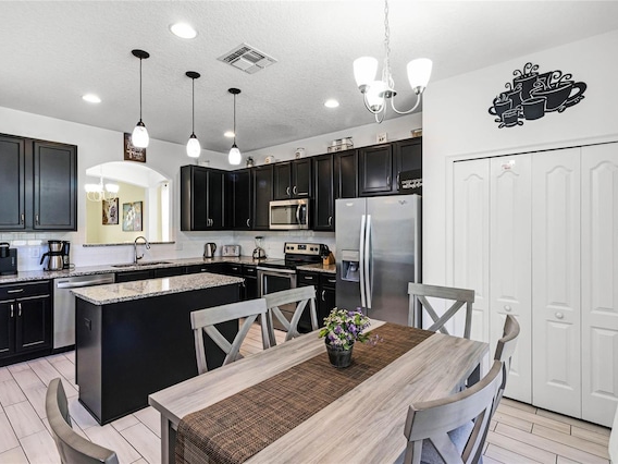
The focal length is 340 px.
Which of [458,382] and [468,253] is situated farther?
[468,253]

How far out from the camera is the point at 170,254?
542 centimetres

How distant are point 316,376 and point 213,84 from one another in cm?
284

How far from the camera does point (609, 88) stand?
237cm

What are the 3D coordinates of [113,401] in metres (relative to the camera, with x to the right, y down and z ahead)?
(-1.44, 1.25, 2.48)

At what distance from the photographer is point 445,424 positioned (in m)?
0.85

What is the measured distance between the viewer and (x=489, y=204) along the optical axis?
2902 mm

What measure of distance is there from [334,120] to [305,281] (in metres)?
2.15

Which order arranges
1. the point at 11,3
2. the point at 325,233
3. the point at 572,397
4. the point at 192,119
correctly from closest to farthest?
the point at 11,3, the point at 572,397, the point at 192,119, the point at 325,233

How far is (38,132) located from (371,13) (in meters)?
4.18

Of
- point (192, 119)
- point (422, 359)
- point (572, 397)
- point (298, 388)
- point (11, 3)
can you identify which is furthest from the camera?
point (192, 119)

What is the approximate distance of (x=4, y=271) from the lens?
3.74 metres

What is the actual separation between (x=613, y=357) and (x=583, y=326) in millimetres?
250

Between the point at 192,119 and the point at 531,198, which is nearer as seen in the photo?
the point at 531,198

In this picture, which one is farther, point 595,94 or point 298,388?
point 595,94

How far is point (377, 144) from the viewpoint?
4125 mm

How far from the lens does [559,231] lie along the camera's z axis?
259cm

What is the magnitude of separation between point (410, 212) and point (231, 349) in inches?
89.0

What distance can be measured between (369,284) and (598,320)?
6.17 feet

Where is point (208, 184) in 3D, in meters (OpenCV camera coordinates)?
(-1.67, -0.78, 5.58)

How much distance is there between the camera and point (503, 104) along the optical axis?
110 inches

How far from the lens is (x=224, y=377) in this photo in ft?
4.80

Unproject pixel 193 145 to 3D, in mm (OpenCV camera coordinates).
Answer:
(-964, -720, 2805)
